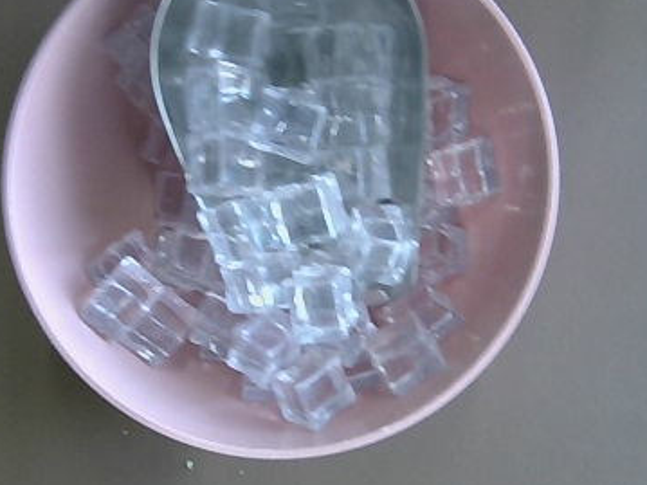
**Tell me how far into the scene pixel (x=561, y=101) sits, measured from the camera. (Unit: mm)**
Approximately 401 millimetres.

**Tell me how far into the scene pixel (x=447, y=18) sits, measured from the camera. (Unit: mm)**
Approximately 324 millimetres.

**Tell me how far into the scene pixel (x=9, y=433) sits, measured from the camera. (Unit: mm)**
Approximately 391 millimetres.

